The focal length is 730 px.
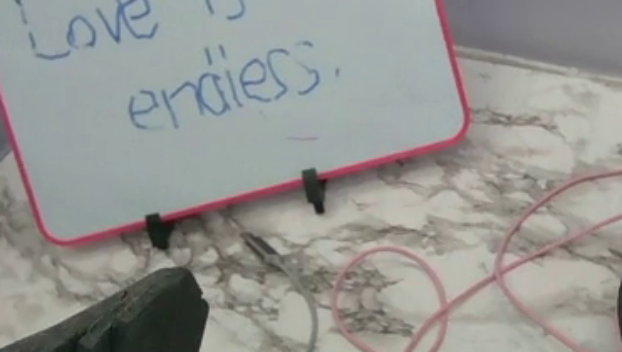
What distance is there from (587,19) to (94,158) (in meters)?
0.488

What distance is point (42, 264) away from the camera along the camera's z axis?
0.756 metres

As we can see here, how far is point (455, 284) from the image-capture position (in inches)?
23.46

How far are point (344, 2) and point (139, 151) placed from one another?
0.235 metres

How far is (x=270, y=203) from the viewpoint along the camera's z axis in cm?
72.0

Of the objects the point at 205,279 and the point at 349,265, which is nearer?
the point at 349,265

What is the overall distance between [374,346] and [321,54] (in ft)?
0.876

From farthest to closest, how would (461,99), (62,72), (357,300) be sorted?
1. (62,72)
2. (461,99)
3. (357,300)

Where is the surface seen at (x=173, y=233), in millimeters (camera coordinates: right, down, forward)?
(-129, 56, 729)

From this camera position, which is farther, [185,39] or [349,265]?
[185,39]

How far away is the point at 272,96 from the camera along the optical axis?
0.684 metres

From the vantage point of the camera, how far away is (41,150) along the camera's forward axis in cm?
72.5

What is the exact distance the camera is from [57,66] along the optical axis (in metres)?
0.715

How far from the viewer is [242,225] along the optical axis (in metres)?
0.713

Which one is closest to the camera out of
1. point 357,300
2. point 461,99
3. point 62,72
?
point 357,300

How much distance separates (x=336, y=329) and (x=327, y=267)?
0.065 meters

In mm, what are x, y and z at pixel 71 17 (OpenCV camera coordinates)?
(-214, -144, 709)

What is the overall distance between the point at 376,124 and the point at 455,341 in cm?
21.5

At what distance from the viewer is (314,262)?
655 millimetres

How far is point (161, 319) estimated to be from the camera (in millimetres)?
135

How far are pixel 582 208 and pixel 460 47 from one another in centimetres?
26.6

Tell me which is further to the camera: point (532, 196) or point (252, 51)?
point (252, 51)

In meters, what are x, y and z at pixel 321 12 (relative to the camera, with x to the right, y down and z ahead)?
(0.011, -0.148, 0.670)
